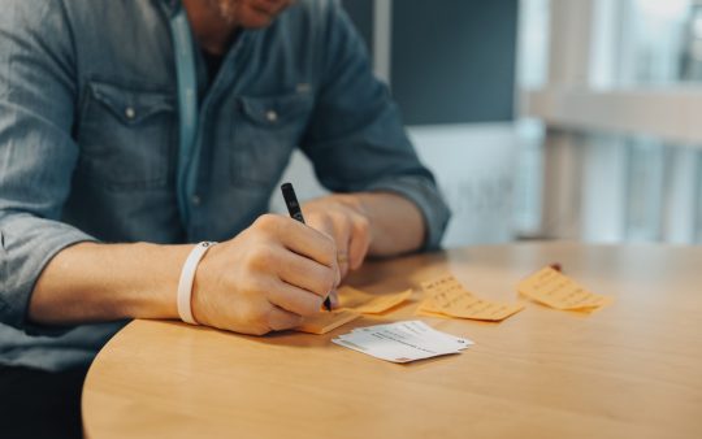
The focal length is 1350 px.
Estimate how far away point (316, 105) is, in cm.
169.6
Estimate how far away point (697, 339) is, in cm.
113.7
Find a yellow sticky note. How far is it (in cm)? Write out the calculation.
Pixel: (462, 301)
Endpoints: (424, 290), (518, 312)
Span in pixels = sqrt((518 - 424)^2 + (312 - 290)^2) = 97 px
Real span ≈ 8.8 cm
Distance from the camera = focal length * real span / span in pixels = 1350 * 8.8 / 97 = 122.5 cm
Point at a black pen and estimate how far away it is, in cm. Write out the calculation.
Pixel: (297, 216)
Endpoints: (285, 183), (329, 309)
Span in pixels = sqrt((329 - 285)^2 + (309 - 183)^2) = 133 px
Real span ≈ 12.0 cm
Distance from the camera = focal length * real span / span in pixels = 1350 * 12.0 / 133 = 121.8 cm
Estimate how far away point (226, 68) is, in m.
1.548
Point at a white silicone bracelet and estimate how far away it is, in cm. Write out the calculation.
Pixel: (189, 281)
Endpoints: (182, 320), (199, 243)
Span in pixels = sqrt((199 - 182)^2 + (320 - 243)^2) = 79 px
Real span ≈ 6.7 cm
Distance from the camera = focal length * real span / span in pixels = 1350 * 6.7 / 79 = 114.5 cm
